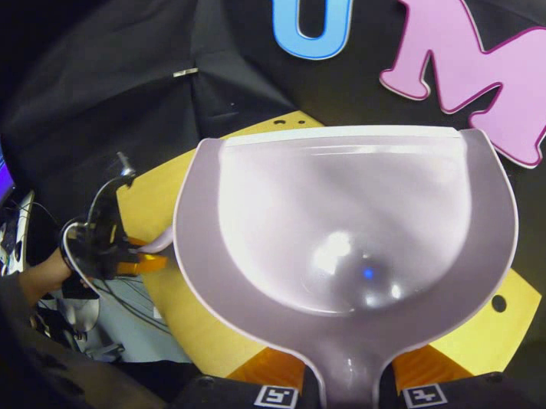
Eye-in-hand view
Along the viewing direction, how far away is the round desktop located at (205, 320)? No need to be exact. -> about 43cm
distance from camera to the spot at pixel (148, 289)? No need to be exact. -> about 49cm
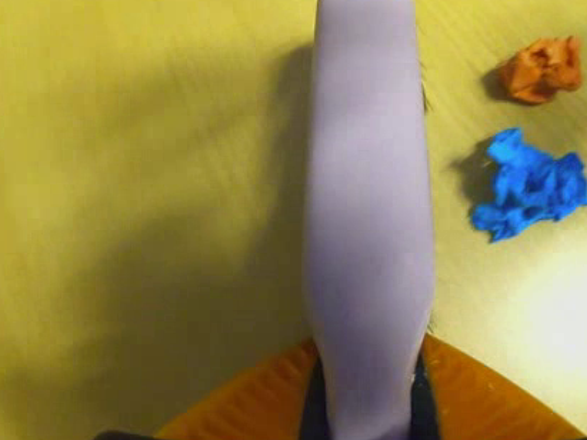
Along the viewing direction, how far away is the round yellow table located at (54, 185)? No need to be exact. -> about 22cm
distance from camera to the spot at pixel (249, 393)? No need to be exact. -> about 12cm
